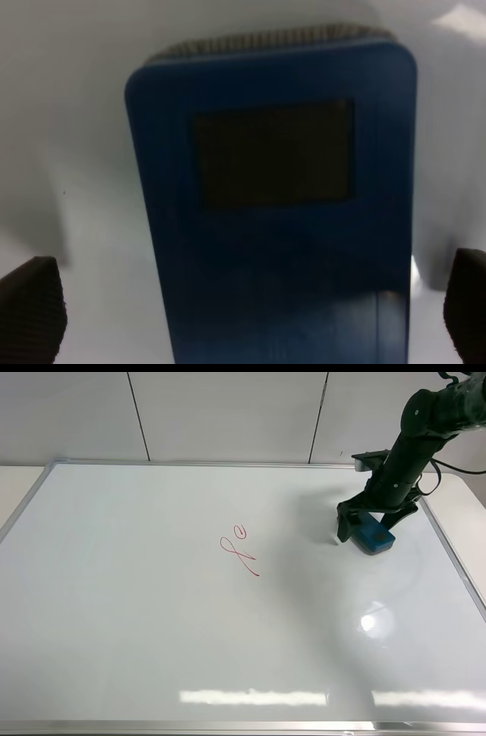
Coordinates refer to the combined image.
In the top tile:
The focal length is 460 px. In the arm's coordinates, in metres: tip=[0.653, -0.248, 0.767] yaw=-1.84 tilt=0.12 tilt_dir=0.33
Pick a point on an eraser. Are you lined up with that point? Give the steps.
Eraser: pixel (273, 213)
Spot straight below the gripper: (259, 302)
Gap right in the picture ≈ 0.003 m
Gap up in the picture ≈ 0.031 m
Picture right, in the arm's axes = (cos(yaw), sin(yaw)) = (cos(-1.84), sin(-1.84)) = (-0.266, -0.964)
Picture up, in the arm's axes = (-sin(yaw), cos(yaw)) = (0.964, -0.266)
Move = gap right × picture right + gap up × picture up = 0.003 × (-0.266, -0.964) + 0.031 × (0.964, -0.266) = (0.029, -0.011) m
New position = tip + move = (0.653, -0.248) + (0.029, -0.011) = (0.682, -0.259) m
Distance to move = √(0.029² + (-0.011)²) = 0.031 m
Lined up (within 0.02 m)? 0.031 ≥ 0.02, so no
